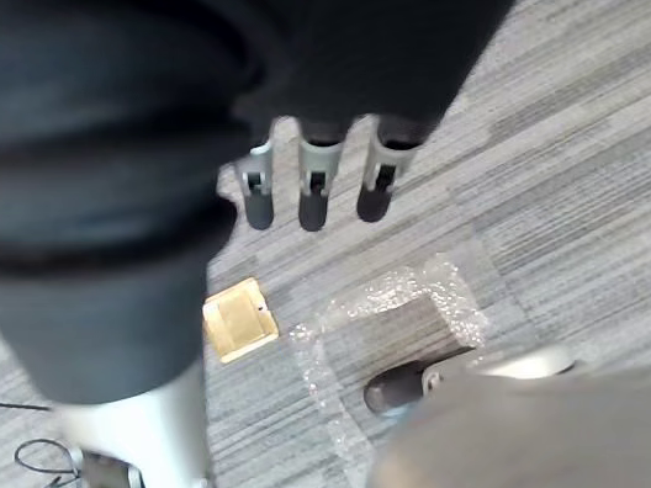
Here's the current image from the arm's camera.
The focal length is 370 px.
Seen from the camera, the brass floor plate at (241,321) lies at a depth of 0.649 m.
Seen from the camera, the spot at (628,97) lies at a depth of 0.650 m.
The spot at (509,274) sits 0.622 m from the camera.
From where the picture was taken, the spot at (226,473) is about 0.614 m away.
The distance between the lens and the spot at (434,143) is 0.679 m.
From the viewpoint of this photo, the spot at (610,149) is 0.632 m away.
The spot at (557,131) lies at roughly 0.648 m from the camera.
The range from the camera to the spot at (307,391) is 0.623 m.
